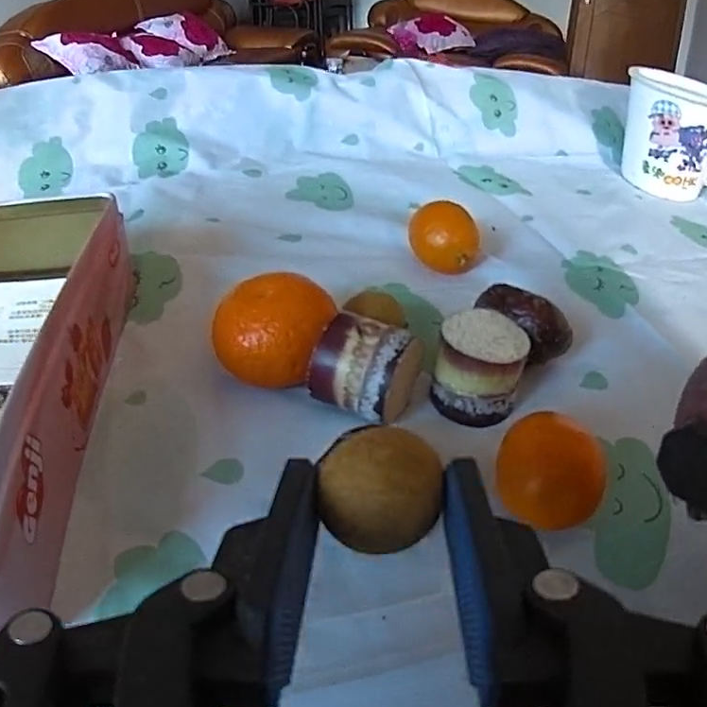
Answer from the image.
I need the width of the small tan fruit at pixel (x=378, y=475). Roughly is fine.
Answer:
24mm
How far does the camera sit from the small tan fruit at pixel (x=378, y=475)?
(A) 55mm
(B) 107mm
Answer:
B
